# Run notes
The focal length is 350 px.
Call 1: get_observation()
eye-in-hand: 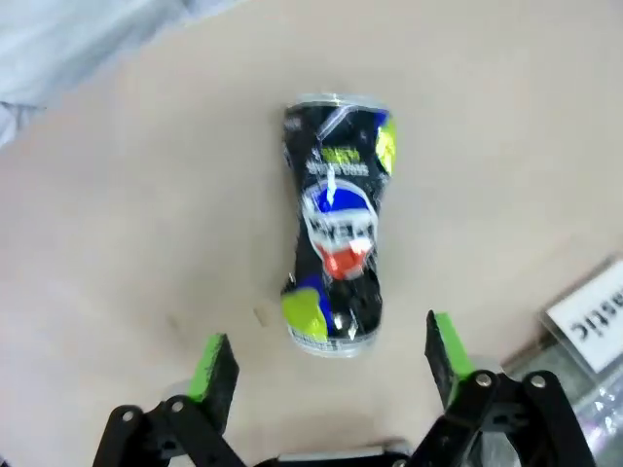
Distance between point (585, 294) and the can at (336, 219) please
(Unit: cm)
approx 25.0 centimeters
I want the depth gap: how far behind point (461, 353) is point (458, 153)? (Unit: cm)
Something like 11.5 centimeters.
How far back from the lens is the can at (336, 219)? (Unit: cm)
It's roughly 17.2 centimeters from the lens.
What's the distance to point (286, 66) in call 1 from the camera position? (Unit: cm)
Its depth is about 19.8 centimeters.
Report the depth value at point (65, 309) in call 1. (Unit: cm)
Close to 20.7 centimeters.
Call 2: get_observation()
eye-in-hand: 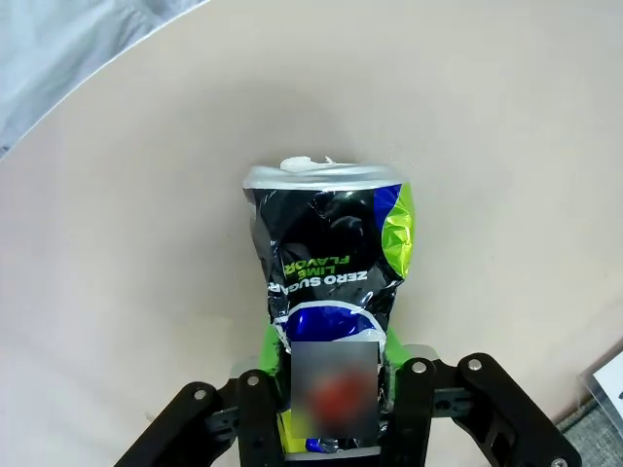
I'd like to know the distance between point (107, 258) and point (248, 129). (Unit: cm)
They're about 9.1 centimeters apart.
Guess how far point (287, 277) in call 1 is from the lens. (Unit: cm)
Depth: 22.1 centimeters.
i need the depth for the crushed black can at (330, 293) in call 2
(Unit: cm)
10.8 centimeters from the camera.
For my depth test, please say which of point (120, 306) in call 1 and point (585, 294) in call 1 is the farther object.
Farther: point (585, 294) in call 1
